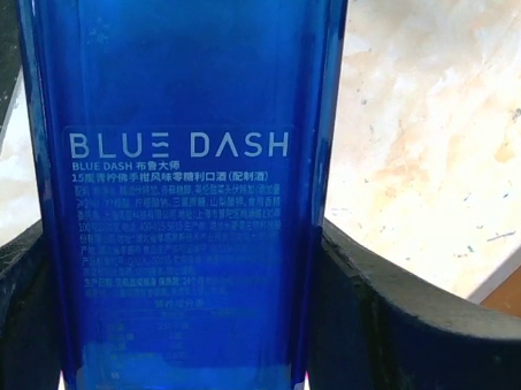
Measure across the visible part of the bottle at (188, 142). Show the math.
Actual size ≈ 5.7 cm
Endpoints: (33, 142), (330, 142)
Size in the image = 330 − 33 = 297 px
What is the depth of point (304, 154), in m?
0.097
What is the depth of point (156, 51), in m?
0.087
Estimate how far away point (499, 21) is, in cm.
25.0
